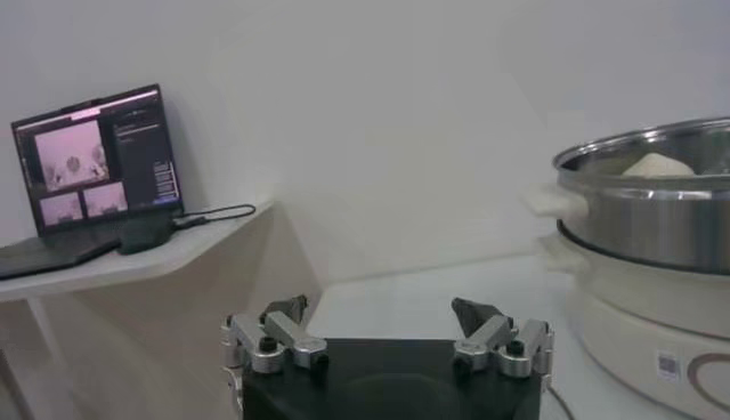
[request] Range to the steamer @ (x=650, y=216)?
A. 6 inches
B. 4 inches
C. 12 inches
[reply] C. 12 inches
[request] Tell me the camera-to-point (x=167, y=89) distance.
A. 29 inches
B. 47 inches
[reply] A. 29 inches
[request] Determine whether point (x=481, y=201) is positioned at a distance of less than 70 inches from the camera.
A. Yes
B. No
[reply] A. Yes
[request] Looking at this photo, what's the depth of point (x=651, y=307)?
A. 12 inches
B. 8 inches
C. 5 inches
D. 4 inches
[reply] A. 12 inches
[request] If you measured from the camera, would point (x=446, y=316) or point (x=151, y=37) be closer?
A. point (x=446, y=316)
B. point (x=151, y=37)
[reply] A. point (x=446, y=316)
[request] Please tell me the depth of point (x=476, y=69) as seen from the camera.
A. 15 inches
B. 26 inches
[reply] B. 26 inches
